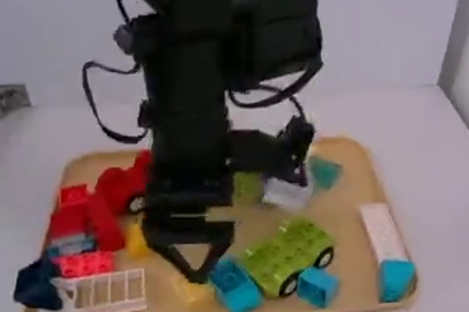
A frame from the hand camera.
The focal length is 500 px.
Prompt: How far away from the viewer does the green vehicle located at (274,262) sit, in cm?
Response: roughly 48.7 centimeters

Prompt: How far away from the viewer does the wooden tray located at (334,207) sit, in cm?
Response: roughly 57.8 centimeters

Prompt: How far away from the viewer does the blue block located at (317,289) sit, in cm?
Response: roughly 46.6 centimeters

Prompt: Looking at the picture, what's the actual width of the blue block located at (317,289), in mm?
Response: roughly 38 millimeters

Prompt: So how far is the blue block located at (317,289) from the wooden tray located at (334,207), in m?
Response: roughly 0.136 meters

